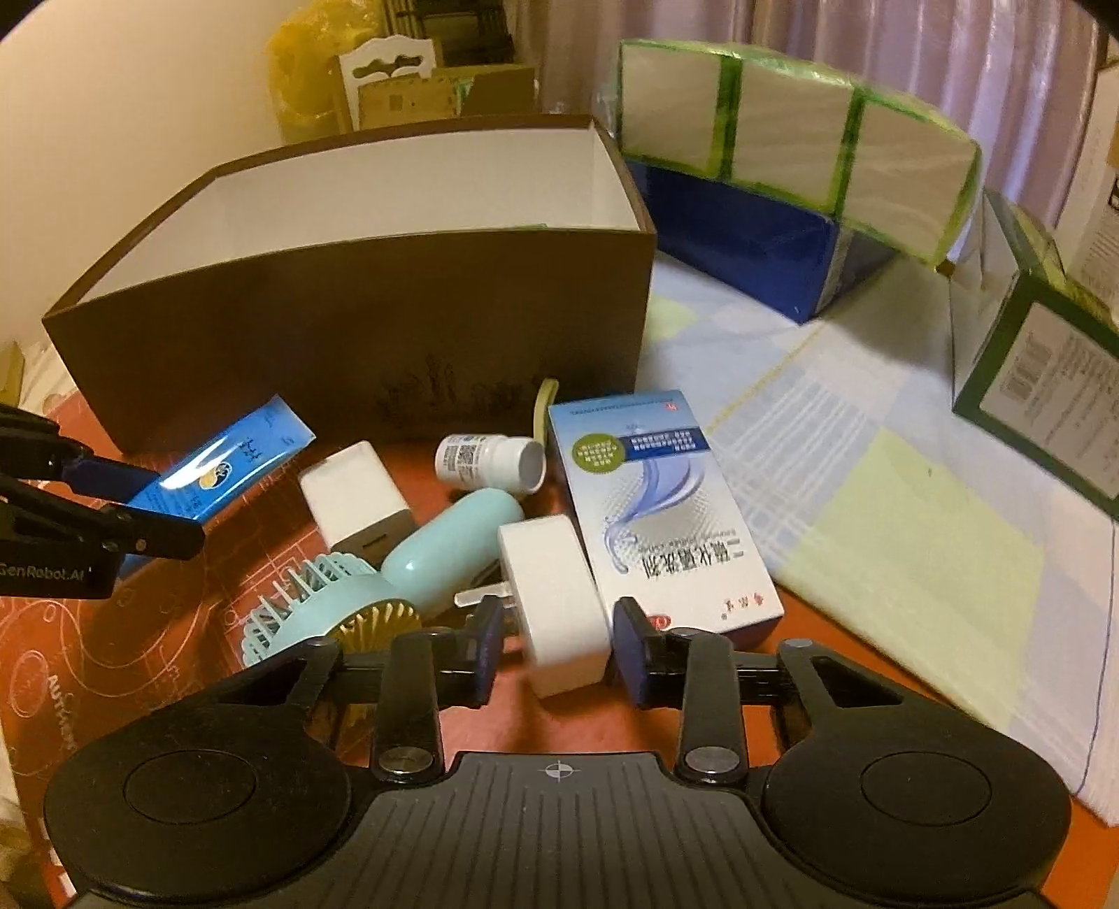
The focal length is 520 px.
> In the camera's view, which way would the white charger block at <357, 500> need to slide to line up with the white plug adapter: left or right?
Right.
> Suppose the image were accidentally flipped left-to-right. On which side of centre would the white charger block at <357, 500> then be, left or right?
Right.
